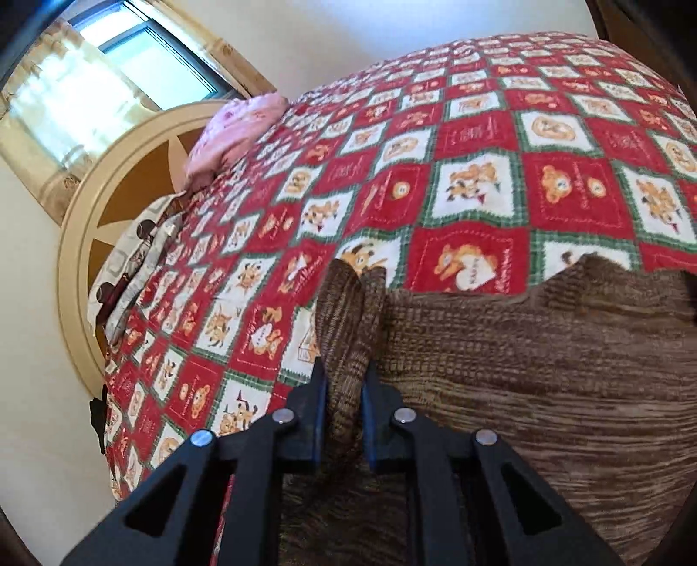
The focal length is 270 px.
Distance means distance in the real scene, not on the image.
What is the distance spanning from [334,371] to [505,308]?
96 mm

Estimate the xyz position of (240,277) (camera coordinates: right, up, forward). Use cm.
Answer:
(-13.4, 2.8, 34.1)

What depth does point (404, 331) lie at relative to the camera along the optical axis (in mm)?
146

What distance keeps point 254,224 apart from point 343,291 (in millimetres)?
336

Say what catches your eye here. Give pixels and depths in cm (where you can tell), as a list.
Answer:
- headboard (113, 183)
- bed (479, 153): 20.3 cm
- knit garment (545, 370): 9.4 cm
- window (144, 52)
- pillow (235, 131): 89.1 cm

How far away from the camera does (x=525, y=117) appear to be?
18.9 cm

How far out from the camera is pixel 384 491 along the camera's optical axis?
0.103 meters

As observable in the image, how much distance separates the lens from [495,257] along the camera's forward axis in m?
0.153

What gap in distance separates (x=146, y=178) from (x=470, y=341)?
142.8 cm

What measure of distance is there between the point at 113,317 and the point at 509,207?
0.974 m

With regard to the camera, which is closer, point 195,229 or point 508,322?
point 508,322

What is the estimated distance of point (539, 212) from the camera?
147mm

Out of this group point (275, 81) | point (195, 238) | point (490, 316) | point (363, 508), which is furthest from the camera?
point (275, 81)

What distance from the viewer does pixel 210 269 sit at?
0.422 m

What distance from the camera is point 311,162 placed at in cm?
42.3

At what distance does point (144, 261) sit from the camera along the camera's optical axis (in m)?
0.729

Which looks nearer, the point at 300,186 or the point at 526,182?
the point at 526,182

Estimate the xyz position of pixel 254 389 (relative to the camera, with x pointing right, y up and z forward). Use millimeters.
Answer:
(-77, -82, 223)
